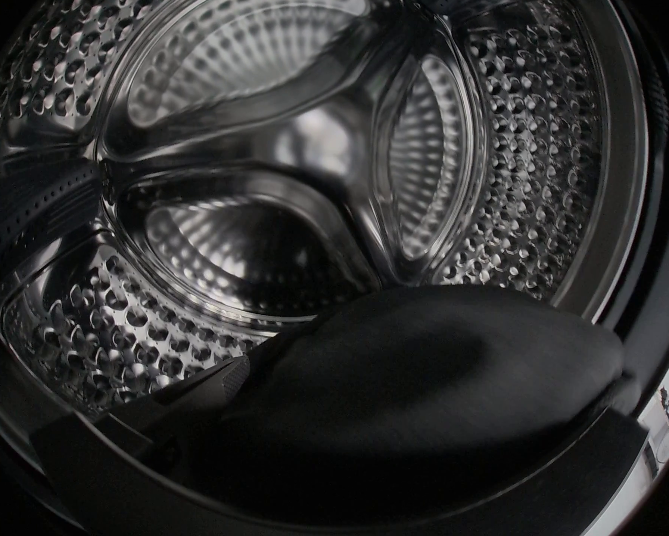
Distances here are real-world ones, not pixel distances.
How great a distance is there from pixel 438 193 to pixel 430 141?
0.078 m

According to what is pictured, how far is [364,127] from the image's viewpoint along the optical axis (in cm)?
15.9

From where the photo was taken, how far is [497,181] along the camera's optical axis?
0.713 ft

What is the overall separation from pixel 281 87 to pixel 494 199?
0.310 meters

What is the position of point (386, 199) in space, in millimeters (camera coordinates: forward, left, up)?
(208, -59, 77)

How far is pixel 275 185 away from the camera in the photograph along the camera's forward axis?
176 mm

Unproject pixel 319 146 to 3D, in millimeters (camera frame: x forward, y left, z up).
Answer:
(162, 15, 113)

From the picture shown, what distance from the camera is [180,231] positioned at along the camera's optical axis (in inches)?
6.98

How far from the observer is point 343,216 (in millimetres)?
205

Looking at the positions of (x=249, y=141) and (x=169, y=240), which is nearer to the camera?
(x=249, y=141)

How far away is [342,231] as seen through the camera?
21.7cm

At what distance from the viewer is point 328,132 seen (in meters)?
0.155

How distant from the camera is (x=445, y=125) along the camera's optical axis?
20.6cm

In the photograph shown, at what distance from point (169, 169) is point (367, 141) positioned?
20.2 centimetres

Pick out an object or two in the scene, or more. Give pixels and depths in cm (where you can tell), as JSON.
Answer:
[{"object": "black garment", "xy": [441, 377]}, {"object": "steel drum", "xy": [292, 144], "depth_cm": 15.7}]

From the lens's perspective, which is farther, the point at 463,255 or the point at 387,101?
the point at 463,255

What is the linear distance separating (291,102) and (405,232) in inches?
8.10

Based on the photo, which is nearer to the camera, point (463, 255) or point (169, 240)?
point (169, 240)
